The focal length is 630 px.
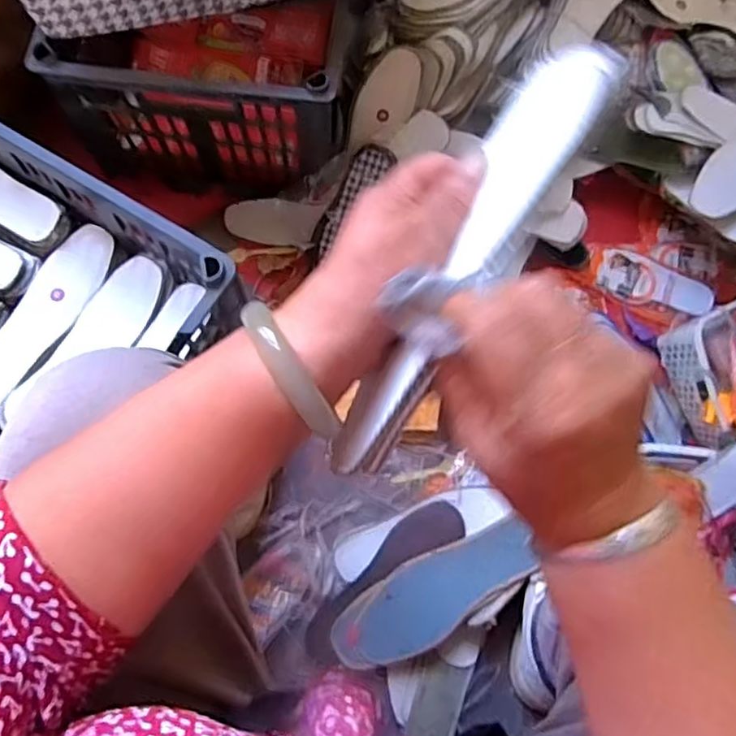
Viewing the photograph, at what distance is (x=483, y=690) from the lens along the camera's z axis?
0.781 m

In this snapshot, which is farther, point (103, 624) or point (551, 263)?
point (551, 263)

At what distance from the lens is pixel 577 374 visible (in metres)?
0.235

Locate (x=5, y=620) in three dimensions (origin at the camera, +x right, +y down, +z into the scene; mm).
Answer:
(-153, 103, 271)

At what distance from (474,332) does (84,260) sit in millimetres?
597

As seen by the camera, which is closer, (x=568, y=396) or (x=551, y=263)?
(x=568, y=396)

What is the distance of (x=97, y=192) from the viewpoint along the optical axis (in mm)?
626

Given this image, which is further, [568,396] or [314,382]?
[314,382]

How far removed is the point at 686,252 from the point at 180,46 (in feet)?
2.625

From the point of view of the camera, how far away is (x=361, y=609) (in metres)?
0.773

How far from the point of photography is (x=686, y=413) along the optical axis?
2.838 feet

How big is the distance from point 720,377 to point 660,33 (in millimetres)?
475

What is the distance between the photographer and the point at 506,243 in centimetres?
27.9

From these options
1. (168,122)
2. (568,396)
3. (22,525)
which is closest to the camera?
(568,396)

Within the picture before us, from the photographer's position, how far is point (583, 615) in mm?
285

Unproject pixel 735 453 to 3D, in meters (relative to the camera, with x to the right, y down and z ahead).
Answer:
(0.409, 0.088, 0.749)

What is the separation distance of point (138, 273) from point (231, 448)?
46.3 centimetres

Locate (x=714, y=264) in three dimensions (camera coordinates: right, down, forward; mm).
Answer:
(496, -157, 926)

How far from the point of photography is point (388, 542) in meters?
0.807

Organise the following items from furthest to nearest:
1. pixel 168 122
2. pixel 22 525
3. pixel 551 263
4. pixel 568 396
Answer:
1. pixel 551 263
2. pixel 168 122
3. pixel 22 525
4. pixel 568 396

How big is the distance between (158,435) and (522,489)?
0.155 meters

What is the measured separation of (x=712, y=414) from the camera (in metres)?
0.801

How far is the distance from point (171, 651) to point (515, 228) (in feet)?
1.031
